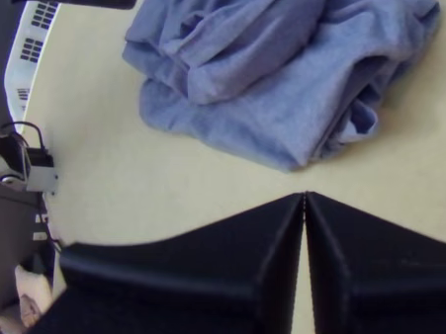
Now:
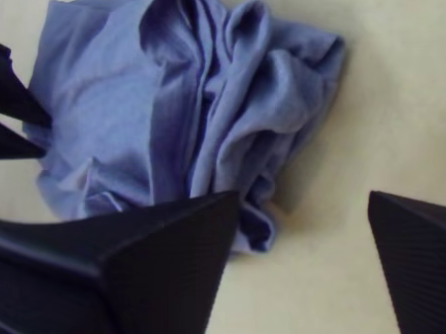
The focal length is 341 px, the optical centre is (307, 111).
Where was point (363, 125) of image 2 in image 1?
[439, 62]
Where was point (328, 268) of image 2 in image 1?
[404, 167]
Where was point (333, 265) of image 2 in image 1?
[408, 165]
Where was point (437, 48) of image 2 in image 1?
out of view
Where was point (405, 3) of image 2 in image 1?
out of view
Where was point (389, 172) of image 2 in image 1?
out of view
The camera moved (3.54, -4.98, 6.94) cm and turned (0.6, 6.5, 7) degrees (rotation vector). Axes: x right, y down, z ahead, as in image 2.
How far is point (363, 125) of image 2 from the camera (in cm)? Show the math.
Same point in image 1: (439, 62)
Lens distortion: too large to triangulate
Depth: about 17.1 cm
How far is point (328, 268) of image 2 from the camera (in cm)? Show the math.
Same point in image 1: (404, 167)
Lens distortion: too large to triangulate
Depth: about 17.1 cm
